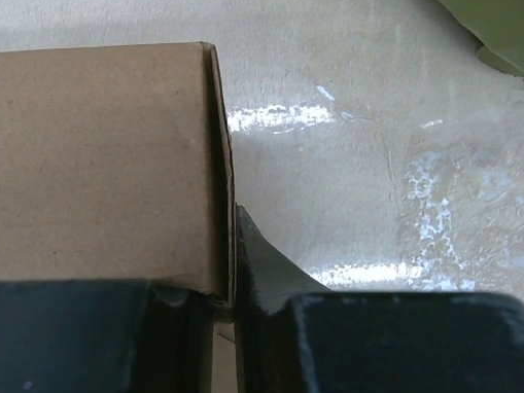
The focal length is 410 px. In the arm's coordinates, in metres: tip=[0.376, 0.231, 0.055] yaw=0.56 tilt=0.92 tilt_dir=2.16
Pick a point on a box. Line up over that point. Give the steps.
Box: at (48, 164)
Where the gripper would land: (227, 208)
Gap right in the image ≈ -0.034 m
Gap up in the image ≈ 0.015 m
Image right, in the arm's axes = (cos(yaw), sin(yaw)) = (cos(0.56), sin(0.56)) = (0.847, 0.531)
Image up, in the arm's axes = (-sin(yaw), cos(yaw)) = (-0.531, 0.847)
Move = gap right × image right + gap up × image up = -0.034 × (0.847, 0.531) + 0.015 × (-0.531, 0.847) = (-0.037, -0.005) m
Goal = tip + move = (0.376, 0.231) + (-0.037, -0.005) = (0.339, 0.226) m
Length of the move = √((-0.037)² + (-0.005)²) = 0.037 m
Lined up already (within 0.02 m)? 0.037 ≥ 0.02, so no
